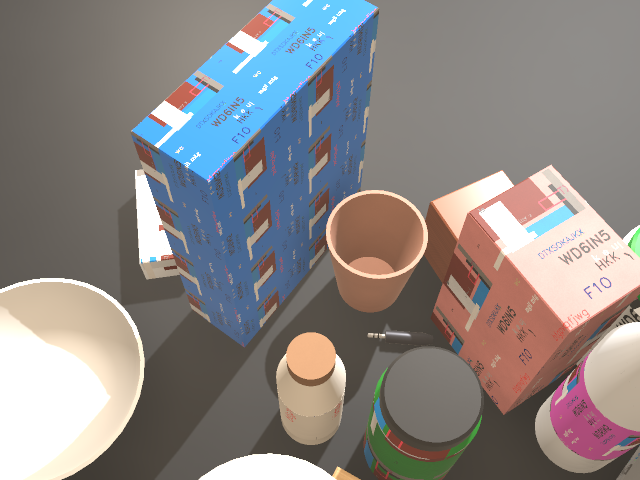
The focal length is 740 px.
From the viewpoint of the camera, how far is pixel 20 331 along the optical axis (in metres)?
0.57

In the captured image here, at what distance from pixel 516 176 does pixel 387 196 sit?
0.17 m

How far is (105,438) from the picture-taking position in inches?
20.69

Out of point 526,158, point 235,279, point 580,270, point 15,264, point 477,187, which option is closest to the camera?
point 580,270

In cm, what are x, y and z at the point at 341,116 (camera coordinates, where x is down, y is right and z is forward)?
(-8.1, 1.4, 48.7)

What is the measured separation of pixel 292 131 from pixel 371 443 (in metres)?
0.21

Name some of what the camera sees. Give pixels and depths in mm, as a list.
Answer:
- cup (374,247): 609 mm
- bowl (63,376): 567 mm

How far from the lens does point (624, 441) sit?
46.0 centimetres

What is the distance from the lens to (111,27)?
29.49 inches

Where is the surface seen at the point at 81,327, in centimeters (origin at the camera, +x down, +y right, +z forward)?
(6.8, -18.5, 57.8)

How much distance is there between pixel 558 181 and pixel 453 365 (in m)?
0.13

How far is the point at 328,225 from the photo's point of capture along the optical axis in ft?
1.78

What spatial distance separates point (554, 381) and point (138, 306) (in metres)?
0.33

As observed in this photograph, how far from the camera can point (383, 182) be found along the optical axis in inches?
26.03

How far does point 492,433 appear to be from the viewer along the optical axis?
0.55m

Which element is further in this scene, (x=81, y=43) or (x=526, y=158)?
(x=81, y=43)

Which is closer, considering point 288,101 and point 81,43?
point 288,101

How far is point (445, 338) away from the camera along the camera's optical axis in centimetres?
59.0
